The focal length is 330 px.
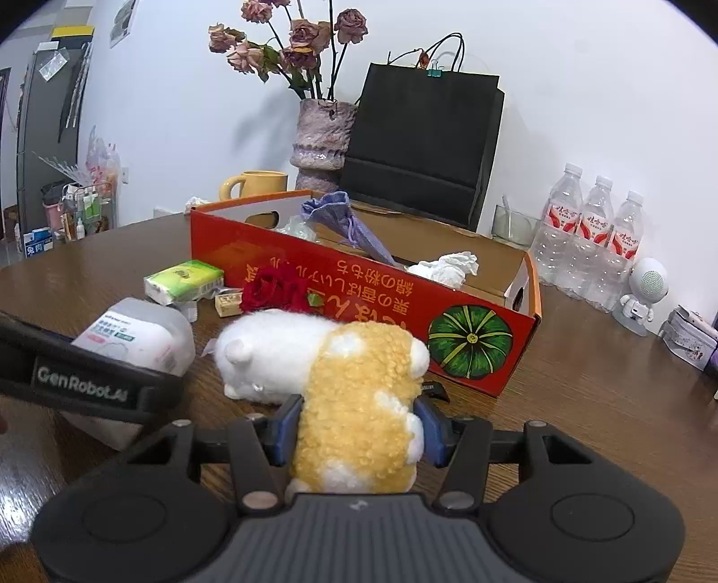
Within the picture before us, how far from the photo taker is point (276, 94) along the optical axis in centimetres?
71.6

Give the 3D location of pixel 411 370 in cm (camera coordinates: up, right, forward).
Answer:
(-2.2, 2.4, 15.4)

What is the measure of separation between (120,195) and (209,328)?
169.4cm

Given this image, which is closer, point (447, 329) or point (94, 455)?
point (94, 455)

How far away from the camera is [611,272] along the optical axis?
458mm

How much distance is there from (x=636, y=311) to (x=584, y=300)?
107 millimetres

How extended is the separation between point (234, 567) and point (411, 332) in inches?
8.38

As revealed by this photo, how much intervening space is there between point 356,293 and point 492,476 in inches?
6.21

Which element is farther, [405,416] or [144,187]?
[144,187]

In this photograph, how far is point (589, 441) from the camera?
0.662 feet

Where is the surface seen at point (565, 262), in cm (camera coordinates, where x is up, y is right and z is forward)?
(10.6, 36.0, 50.3)

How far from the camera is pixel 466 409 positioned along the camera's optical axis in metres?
0.219

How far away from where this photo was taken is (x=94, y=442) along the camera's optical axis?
132 mm

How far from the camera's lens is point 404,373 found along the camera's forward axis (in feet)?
0.495

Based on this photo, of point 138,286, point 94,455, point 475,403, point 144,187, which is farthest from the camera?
point 144,187

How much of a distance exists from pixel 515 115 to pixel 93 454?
2.372ft

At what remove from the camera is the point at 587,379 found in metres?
0.279

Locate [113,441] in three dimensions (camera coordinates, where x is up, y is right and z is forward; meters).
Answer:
(-0.060, -0.125, 0.127)

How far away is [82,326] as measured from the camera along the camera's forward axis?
0.213 m

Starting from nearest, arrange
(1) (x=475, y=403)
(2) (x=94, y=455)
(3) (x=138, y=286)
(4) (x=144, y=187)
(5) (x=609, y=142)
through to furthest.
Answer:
(2) (x=94, y=455) → (1) (x=475, y=403) → (3) (x=138, y=286) → (5) (x=609, y=142) → (4) (x=144, y=187)

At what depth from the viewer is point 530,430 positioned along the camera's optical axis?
82 millimetres

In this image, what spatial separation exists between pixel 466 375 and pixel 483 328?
41 millimetres
